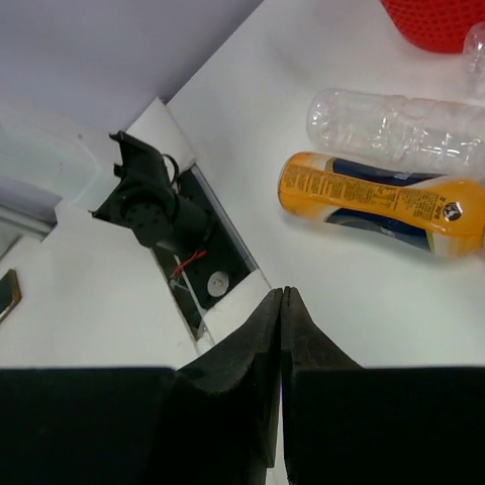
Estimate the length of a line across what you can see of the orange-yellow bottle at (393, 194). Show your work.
True size ≈ 5.2 cm
Opposite edges: (387, 234), (397, 173)
Size in the image = √((397 − 387)² + (234 − 173)²) = 62 px
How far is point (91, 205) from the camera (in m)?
0.364
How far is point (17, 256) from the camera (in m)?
0.737
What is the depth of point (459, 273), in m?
0.333
